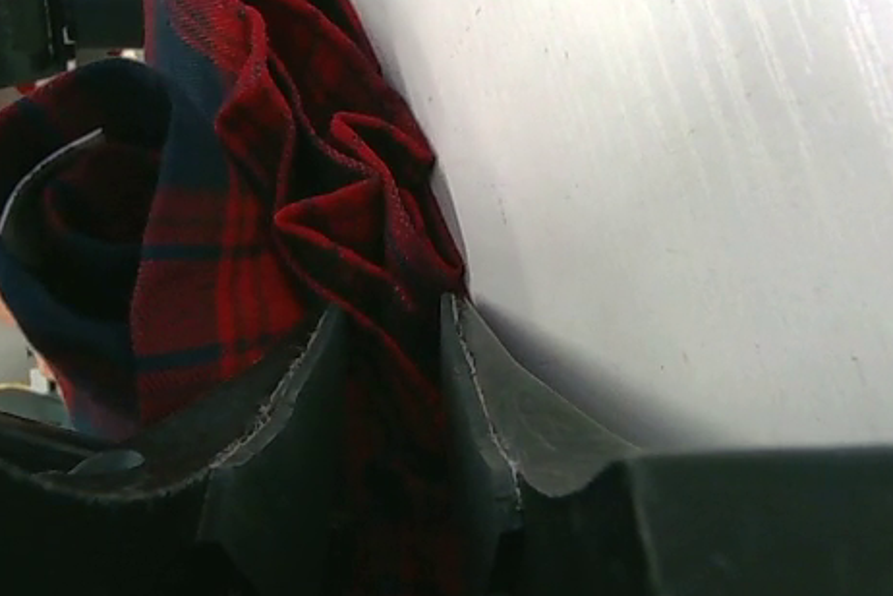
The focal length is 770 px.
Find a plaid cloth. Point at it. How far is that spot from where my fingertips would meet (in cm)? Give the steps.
Where the fingertips would meet: pixel (392, 315), depth ≈ 14.9 cm
Plaid cloth: pixel (250, 192), depth ≈ 15.0 cm
Forward = object depth − fingertip depth = 15.0 − 14.9 = 0.1 cm
Right of the fingertips ≈ -2.8 cm
Down from the fingertips ≈ -2.4 cm
Straight-line distance = √(forward² + right² + down²) = √(0.1² + (-2.8)² + (-2.4)²) = 3.7 cm
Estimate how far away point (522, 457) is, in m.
0.074
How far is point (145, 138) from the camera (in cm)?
16.2
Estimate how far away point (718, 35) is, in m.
0.083
